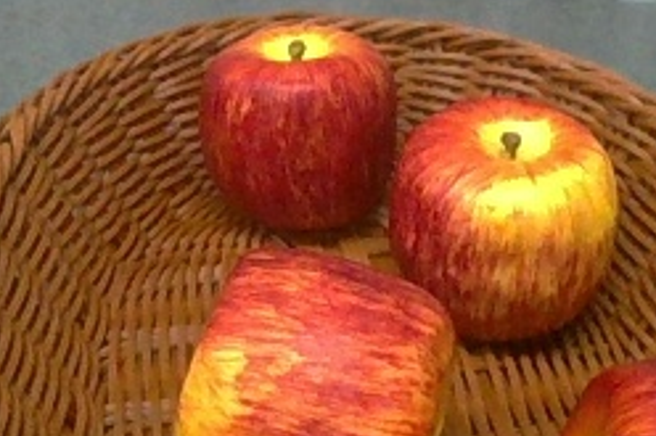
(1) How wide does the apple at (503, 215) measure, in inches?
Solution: 2.6 in
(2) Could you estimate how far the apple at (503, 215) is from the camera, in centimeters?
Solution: 29.8 cm
